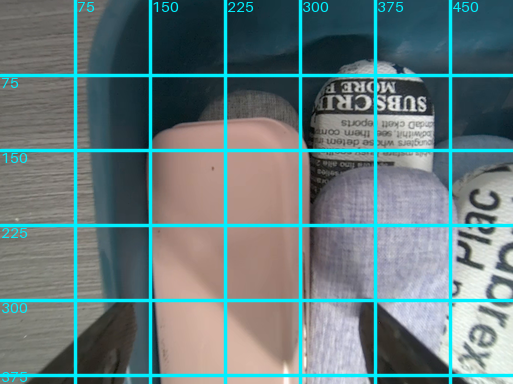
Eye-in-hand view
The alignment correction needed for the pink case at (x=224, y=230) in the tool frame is one centimetre left and three centimetres up.
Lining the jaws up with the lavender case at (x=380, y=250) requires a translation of five centimetres right and two centimetres up.
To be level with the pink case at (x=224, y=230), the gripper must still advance one centimetre.
